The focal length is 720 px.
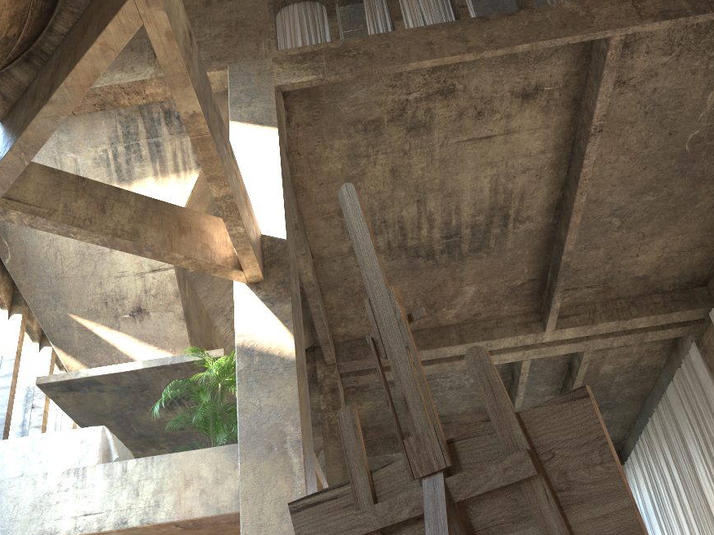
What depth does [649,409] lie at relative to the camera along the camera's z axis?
19.7 metres

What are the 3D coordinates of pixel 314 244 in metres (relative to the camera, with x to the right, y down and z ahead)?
(-0.76, -0.41, 13.02)

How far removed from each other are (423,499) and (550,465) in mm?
241

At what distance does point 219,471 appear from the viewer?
683 centimetres

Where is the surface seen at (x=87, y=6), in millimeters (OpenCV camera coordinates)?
(-2078, -2000, 5803)

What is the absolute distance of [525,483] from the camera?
122 centimetres

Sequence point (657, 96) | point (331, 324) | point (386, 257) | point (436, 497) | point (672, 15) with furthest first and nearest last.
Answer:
point (331, 324) → point (386, 257) → point (657, 96) → point (672, 15) → point (436, 497)

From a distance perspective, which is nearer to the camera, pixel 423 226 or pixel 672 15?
pixel 672 15

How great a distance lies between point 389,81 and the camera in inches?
411

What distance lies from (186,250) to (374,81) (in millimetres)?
4419

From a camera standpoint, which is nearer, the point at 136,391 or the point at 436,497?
the point at 436,497

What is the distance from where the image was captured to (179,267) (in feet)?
34.3

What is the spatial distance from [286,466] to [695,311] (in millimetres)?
11905

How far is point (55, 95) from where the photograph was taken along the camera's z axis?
5613mm

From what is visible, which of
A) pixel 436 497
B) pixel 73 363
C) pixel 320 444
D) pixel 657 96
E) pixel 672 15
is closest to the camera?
pixel 436 497

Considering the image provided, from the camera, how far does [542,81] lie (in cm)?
1075

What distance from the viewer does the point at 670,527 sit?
61.1ft

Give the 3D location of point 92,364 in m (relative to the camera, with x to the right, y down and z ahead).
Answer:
(-3.81, 1.40, 10.24)

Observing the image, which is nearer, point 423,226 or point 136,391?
point 136,391

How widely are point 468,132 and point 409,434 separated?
1094 centimetres

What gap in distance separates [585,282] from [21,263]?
10602 millimetres

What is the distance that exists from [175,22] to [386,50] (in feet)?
15.5

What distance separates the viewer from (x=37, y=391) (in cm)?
1117
